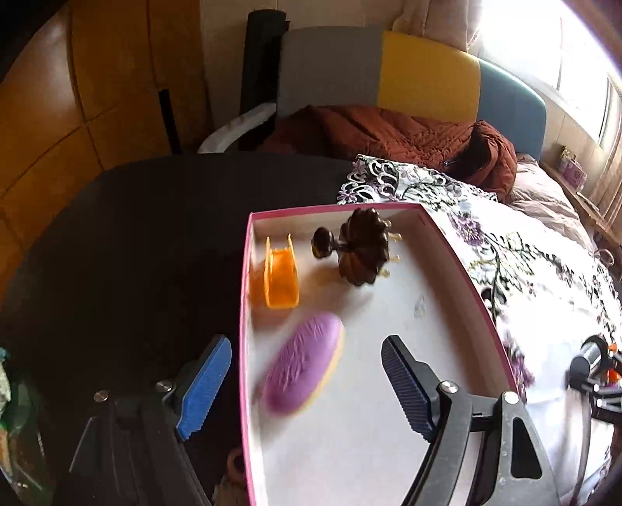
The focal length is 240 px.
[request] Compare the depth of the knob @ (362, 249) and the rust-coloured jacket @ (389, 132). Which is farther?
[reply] the rust-coloured jacket
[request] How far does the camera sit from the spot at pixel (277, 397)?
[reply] about 12.6 centimeters
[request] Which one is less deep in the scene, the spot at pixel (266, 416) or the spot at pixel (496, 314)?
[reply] the spot at pixel (266, 416)
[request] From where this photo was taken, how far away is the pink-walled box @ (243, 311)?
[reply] about 15.5 centimeters
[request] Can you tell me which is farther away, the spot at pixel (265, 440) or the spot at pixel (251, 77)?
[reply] the spot at pixel (251, 77)
